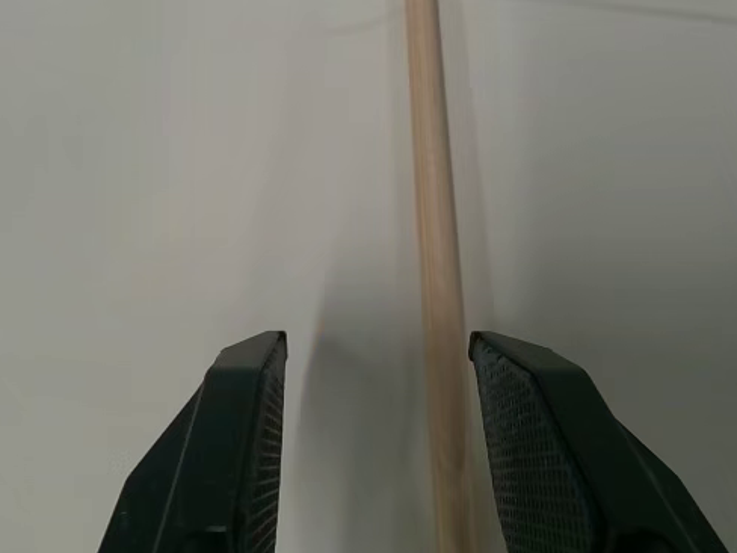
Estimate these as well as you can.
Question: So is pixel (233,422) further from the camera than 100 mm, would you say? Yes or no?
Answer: no

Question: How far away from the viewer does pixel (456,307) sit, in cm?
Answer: 11.7 cm

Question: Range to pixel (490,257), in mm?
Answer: 122 mm

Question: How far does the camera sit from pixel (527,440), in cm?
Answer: 7.7 cm

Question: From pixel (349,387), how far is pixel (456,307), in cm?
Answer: 2.6 cm

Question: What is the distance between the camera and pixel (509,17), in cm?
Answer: 15.6 cm

